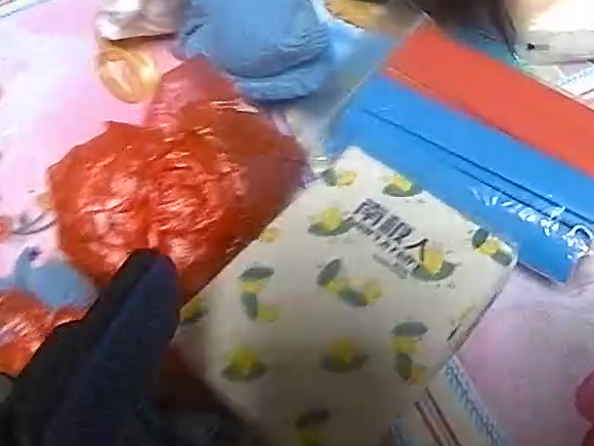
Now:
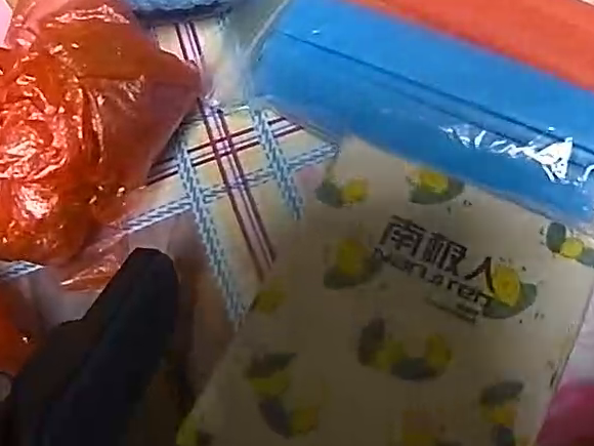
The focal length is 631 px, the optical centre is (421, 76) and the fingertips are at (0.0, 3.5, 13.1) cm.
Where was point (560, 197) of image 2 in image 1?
[553, 247]
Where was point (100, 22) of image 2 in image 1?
[236, 109]
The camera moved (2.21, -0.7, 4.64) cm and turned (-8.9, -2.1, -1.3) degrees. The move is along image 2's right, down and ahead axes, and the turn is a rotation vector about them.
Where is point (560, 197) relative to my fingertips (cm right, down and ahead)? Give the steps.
Match in image 1: (553, 247)
Lens distortion: too large to triangulate
Depth by eye: about 12.3 cm
Right of the camera = (x - centre x) * depth / focal length = (560 - 421) * 12.3 / 631 = 2.7 cm
Down from the camera = (y - centre y) * depth / focal length = (197 - 76) * 12.3 / 631 = 2.4 cm
Offset = (right, down, depth) - fingertips = (2.7, 2.4, 12.3) - (0.0, 3.5, 13.1) = (2.7, -1.1, -0.8) cm
Would closing now pinch that exact spot? maybe
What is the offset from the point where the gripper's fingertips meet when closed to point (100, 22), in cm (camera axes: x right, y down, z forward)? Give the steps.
Match in image 1: (236, 109)
Lens distortion: too large to triangulate
Depth by eye: about 11.8 cm
Right of the camera: about -6.6 cm
Down from the camera: about -1.1 cm
Offset = (right, down, depth) - fingertips = (-6.6, -1.1, 11.8) - (0.0, 3.5, 13.1) = (-6.6, -4.6, -1.3) cm
Would closing now pinch that exact spot? no
